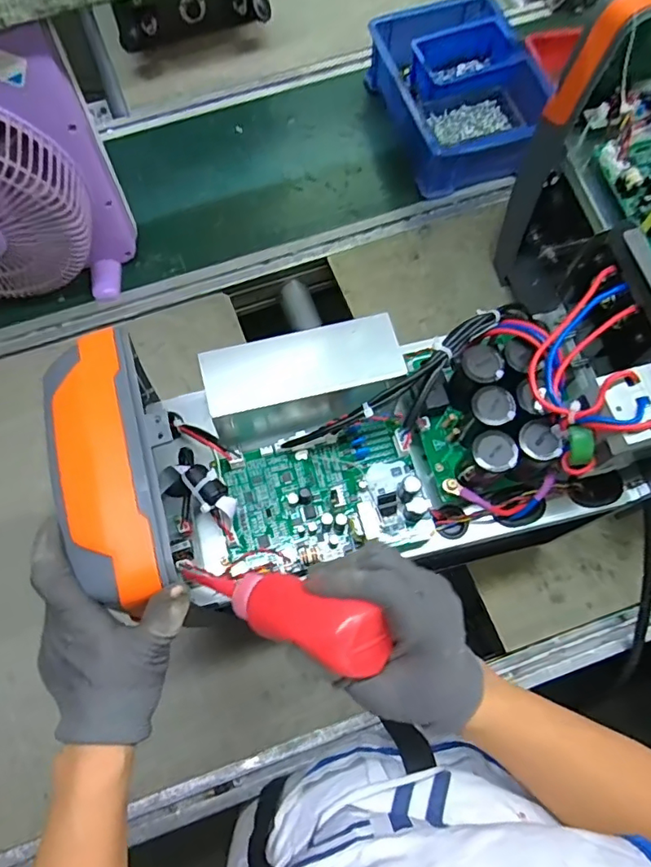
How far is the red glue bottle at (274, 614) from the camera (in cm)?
31.6
